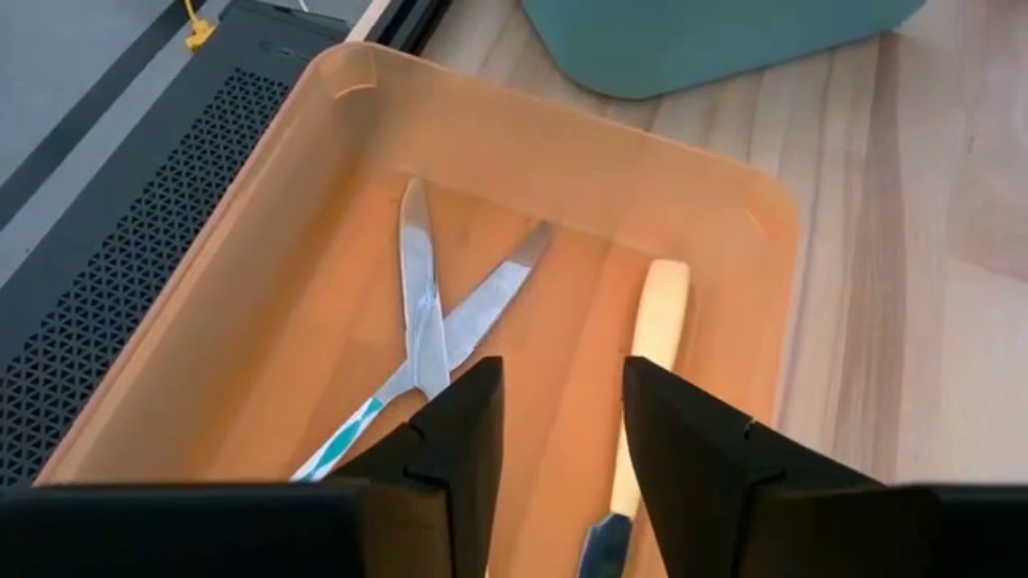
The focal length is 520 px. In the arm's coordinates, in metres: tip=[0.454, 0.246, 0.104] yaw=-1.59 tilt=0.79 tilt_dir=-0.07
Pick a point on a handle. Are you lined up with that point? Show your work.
Handle: pixel (665, 288)
Where the gripper would land if lowered straight down: (529, 459)
Gap right in the picture ≈ 0.062 m
Gap up in the picture ≈ 0.073 m
Picture right, in the arm's axes = (cos(yaw), sin(yaw)) = (cos(-1.59), sin(-1.59)) = (-0.019, -1.000)
Picture up, in the arm's axes = (-sin(yaw), cos(yaw)) = (1.000, -0.019)
Move = gap right × picture right + gap up × picture up = 0.062 × (-0.019, -1.000) + 0.073 × (1.000, -0.019) = (0.072, -0.063) m
Goal = tip + move = (0.454, 0.246) + (0.072, -0.063) = (0.526, 0.183) m
Distance to move = √(0.072² + (-0.063)²) = 0.096 m
Lined up (within 0.02 m)? 0.096 ≥ 0.02, so no
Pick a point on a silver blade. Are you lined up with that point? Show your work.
Silver blade: pixel (423, 310)
Where the gripper would land if lowered straight down: (529, 459)
Gap right in the picture ≈ -0.046 m
Gap up in the picture ≈ 0.060 m
Picture right, in the arm's axes = (cos(yaw), sin(yaw)) = (cos(-1.59), sin(-1.59)) = (-0.019, -1.000)
Picture up, in the arm's axes = (-sin(yaw), cos(yaw)) = (1.000, -0.019)
Move = gap right × picture right + gap up × picture up = -0.046 × (-0.019, -1.000) + 0.060 × (1.000, -0.019) = (0.061, 0.045) m
Goal = tip + move = (0.454, 0.246) + (0.061, 0.045) = (0.515, 0.291) m
Distance to move = √(0.061² + 0.045²) = 0.076 m
Lined up (within 0.02 m)? 0.076 ≥ 0.02, so no
